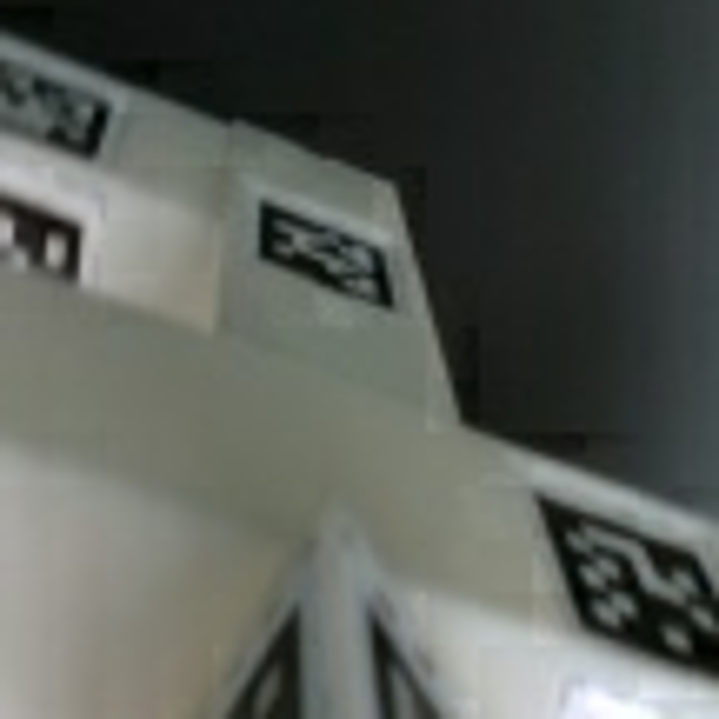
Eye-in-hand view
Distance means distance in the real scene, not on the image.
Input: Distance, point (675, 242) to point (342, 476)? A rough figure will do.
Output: 4 in
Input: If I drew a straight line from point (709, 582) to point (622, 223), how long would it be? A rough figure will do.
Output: 4 in
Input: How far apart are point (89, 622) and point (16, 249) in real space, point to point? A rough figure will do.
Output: 3 in
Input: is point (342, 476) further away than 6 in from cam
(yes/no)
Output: no
